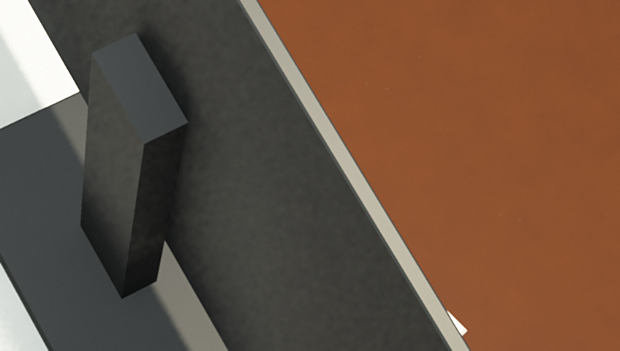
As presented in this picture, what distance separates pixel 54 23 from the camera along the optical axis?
1137 mm

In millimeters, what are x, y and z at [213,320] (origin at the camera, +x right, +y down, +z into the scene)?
(-56, 85, 1115)

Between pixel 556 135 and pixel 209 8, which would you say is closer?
pixel 209 8

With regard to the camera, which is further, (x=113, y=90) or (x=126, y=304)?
(x=126, y=304)

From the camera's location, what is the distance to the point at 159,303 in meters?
1.200

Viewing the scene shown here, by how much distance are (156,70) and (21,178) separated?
0.924 feet

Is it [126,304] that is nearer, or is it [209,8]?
[209,8]

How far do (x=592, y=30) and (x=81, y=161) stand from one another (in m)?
1.247

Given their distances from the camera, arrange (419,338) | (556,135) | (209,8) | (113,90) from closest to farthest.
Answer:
(419,338)
(209,8)
(113,90)
(556,135)

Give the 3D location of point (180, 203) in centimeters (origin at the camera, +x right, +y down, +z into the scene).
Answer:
(-7.1, 1.6, 105.5)

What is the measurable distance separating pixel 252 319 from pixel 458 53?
133.1 centimetres

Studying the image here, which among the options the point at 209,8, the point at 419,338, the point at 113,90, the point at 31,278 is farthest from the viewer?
the point at 31,278

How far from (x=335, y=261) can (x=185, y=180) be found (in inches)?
7.91

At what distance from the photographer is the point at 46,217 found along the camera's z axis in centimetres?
121.0

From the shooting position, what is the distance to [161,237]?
1.119 metres

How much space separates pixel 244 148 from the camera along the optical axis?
2.918 ft

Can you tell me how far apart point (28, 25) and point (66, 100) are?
6.3 cm

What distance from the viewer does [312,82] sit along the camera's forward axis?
7.492ft

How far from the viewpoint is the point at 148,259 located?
3.768 ft

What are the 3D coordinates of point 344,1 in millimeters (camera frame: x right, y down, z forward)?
(42, -212, 2327)

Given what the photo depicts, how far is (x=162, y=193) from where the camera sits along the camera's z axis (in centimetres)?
104.0

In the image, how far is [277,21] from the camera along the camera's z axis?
230.5 centimetres

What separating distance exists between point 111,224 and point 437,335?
1.295 feet
